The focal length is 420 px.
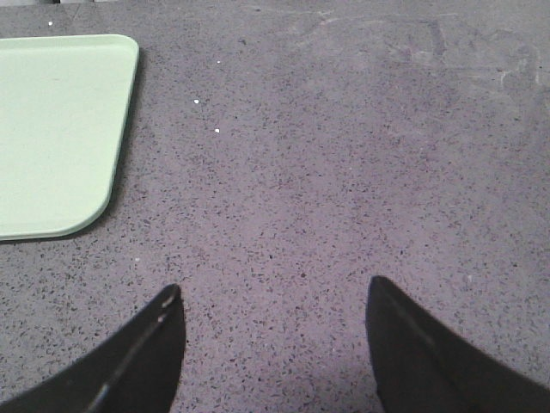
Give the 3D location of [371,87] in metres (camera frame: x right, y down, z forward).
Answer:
(0.101, -0.111, 0.431)

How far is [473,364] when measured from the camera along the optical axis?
0.07m

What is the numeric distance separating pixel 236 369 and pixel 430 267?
0.15m

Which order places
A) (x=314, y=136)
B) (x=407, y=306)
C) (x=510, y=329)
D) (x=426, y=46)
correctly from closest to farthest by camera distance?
(x=407, y=306) < (x=510, y=329) < (x=314, y=136) < (x=426, y=46)

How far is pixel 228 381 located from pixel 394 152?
0.763ft

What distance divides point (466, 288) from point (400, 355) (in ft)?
0.75

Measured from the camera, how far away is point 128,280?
29.3 centimetres

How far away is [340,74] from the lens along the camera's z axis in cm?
44.5

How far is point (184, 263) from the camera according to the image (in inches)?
11.84

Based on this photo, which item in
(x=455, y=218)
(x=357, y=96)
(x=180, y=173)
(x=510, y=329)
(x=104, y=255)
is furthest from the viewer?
(x=357, y=96)

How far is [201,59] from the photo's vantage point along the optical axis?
463 mm

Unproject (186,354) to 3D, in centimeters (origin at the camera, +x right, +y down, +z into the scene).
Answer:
(-2.2, 4.0, 10.9)

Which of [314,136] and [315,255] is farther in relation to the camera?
[314,136]

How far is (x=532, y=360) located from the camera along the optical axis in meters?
0.26

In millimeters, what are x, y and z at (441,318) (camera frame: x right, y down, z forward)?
(109, 79, 275)

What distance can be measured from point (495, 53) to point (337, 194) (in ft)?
0.91

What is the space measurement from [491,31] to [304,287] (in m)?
0.41

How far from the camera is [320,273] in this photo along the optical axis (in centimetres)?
29.6

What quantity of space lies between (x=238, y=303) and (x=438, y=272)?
14.0cm

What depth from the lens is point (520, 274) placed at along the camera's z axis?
29.6cm

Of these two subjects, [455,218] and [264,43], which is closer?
[455,218]

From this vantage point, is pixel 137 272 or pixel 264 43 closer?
pixel 137 272

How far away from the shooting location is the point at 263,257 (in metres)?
0.30
